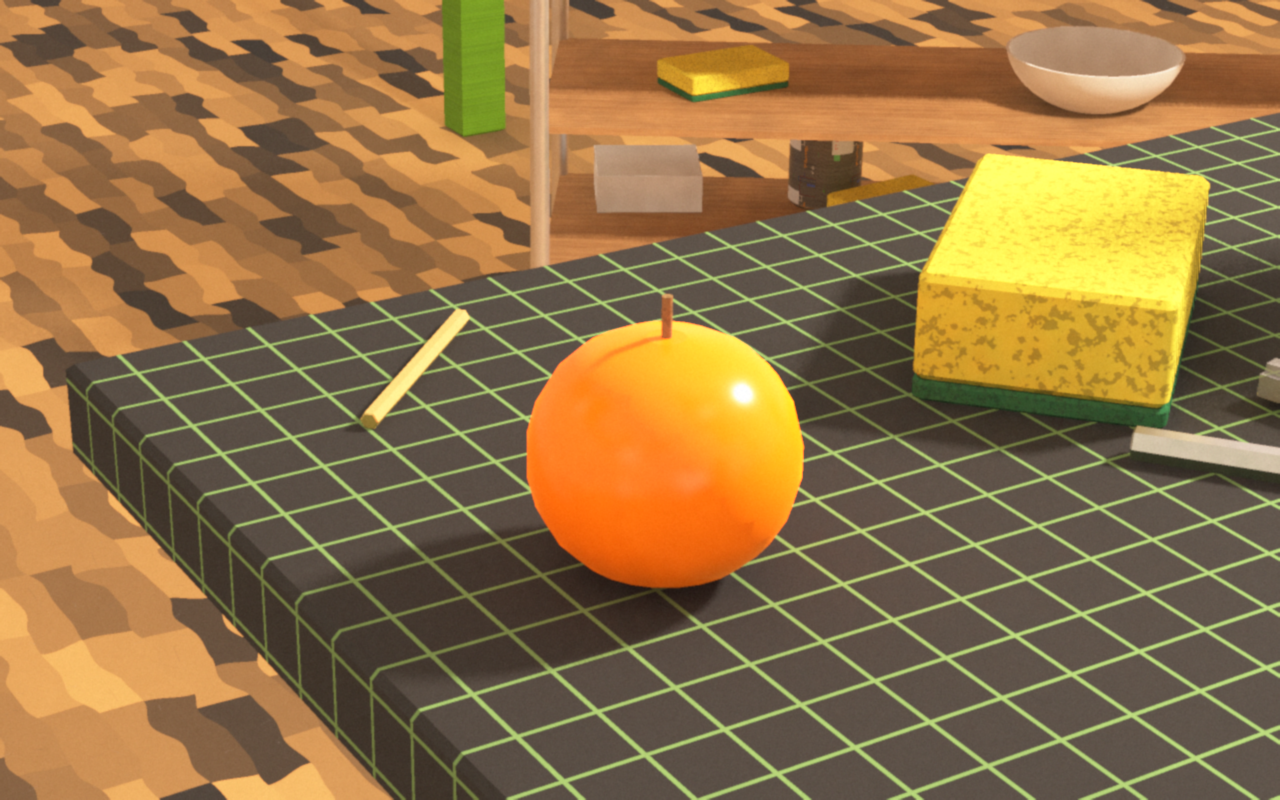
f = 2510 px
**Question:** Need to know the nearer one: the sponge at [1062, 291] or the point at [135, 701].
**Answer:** The sponge at [1062, 291], by the look of it.

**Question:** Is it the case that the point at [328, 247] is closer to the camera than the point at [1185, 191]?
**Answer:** no

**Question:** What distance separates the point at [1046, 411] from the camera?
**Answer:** 68cm from the camera.

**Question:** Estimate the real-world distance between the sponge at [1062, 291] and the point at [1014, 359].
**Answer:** Looks like 2cm.

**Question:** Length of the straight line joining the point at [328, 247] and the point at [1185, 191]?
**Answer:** Just about 257cm.

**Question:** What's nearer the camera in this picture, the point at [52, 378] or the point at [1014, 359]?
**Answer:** The point at [1014, 359] is closest.

